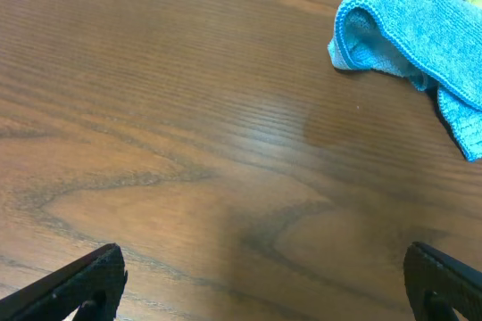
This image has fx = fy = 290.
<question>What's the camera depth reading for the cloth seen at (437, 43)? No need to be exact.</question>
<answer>Looks like 21cm.</answer>
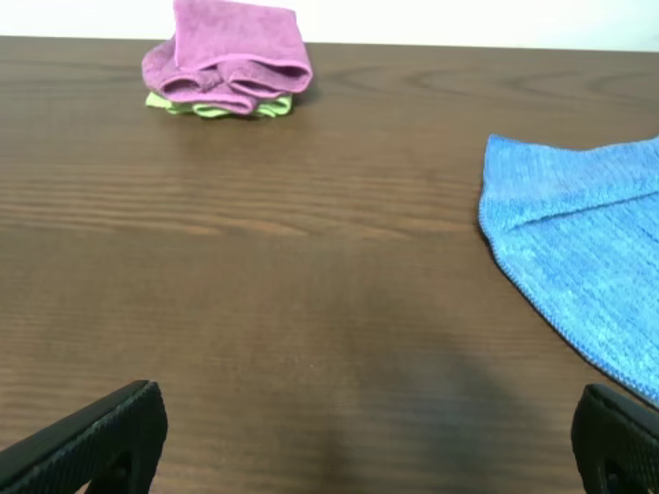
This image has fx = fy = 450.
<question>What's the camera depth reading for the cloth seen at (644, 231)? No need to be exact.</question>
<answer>Looks like 33cm.</answer>
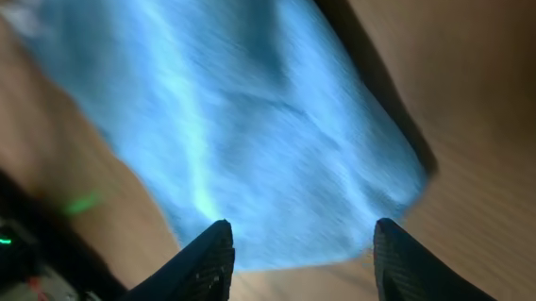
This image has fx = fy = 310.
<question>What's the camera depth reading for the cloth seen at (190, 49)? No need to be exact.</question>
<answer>Looks like 17cm.</answer>
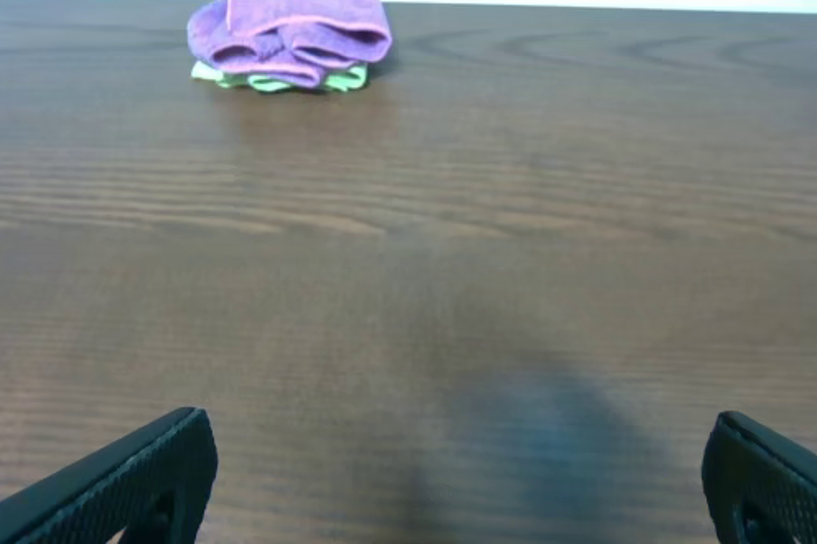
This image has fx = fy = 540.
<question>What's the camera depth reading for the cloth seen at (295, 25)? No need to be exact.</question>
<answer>Looks like 39cm.</answer>
